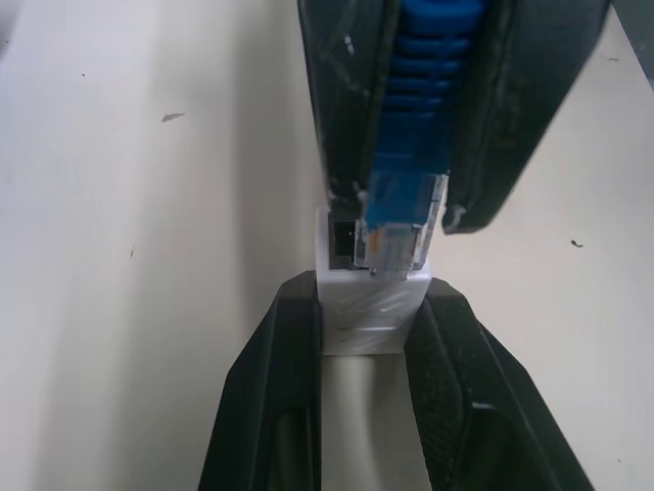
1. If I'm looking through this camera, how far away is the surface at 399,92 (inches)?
2.0
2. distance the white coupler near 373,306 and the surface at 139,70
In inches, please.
4.5
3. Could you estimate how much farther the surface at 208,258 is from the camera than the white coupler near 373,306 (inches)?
1.0
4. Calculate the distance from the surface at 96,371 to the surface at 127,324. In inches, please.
0.5
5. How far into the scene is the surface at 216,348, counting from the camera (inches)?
3.7
